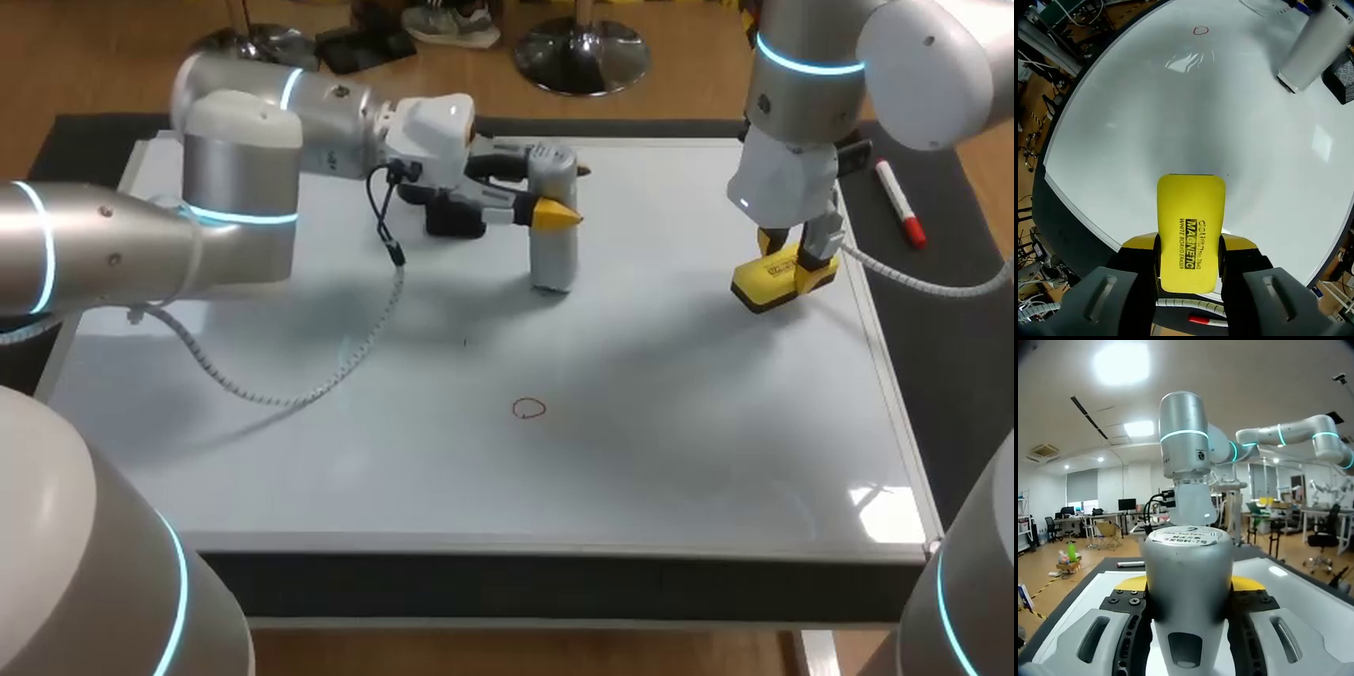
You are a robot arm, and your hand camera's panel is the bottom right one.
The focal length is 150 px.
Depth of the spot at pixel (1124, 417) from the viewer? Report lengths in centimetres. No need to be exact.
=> Estimated at 224 cm.
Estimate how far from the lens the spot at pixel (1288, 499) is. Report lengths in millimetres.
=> The depth is 3424 mm.
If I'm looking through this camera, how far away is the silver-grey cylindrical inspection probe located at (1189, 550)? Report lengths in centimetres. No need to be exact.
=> Its depth is about 7 cm.
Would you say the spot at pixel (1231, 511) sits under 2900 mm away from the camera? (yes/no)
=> Yes
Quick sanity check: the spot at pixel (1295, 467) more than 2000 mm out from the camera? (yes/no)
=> Yes
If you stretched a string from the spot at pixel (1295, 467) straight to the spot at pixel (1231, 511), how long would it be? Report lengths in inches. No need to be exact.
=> 167 in or so.
